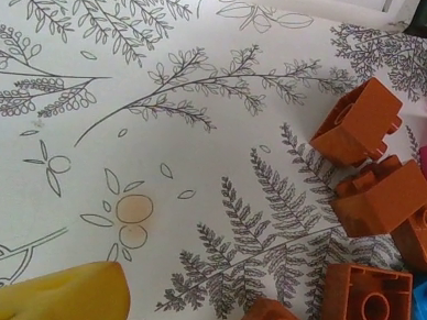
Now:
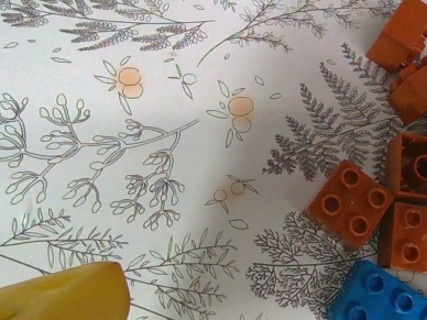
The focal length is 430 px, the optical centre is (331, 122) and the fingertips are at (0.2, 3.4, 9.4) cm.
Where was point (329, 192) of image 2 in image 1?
out of view
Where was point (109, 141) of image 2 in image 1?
out of view
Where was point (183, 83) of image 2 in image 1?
[48, 170]
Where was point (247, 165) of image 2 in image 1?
[134, 298]
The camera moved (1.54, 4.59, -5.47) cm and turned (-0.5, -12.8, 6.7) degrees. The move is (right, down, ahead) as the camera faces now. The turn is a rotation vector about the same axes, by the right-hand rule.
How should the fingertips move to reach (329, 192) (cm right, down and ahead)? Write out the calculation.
Match in image 1: out of view, so can't triangulate
Depth: about 20.3 cm
Right of the camera = (x - centre x) * depth / focal length = (329 - 331) * 20.3 / 430 = -0.1 cm
Down from the camera = (y - centre y) * depth / focal length = (192 - 122) * 20.3 / 430 = 3.3 cm
From the fingertips = (right, down, depth) - fingertips = (-0.1, 3.3, 20.3) - (0.2, 3.4, 9.4) = (-0.3, -0.1, 10.9) cm
Is that point where the fingertips would close? no
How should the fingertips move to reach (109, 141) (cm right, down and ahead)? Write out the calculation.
Match in image 1: out of view, so can't triangulate
Depth: about 20.6 cm
Right of the camera = (x - centre x) * depth / focal length = (109 - 331) * 20.6 / 430 = -10.6 cm
Down from the camera = (y - centre y) * depth / focal length = (141 - 122) * 20.6 / 430 = 0.9 cm
From the fingertips = (right, down, depth) - fingertips = (-10.6, 0.9, 20.6) - (0.2, 3.4, 9.4) = (-10.8, -2.5, 11.2) cm
Is that point where the fingertips would close? no
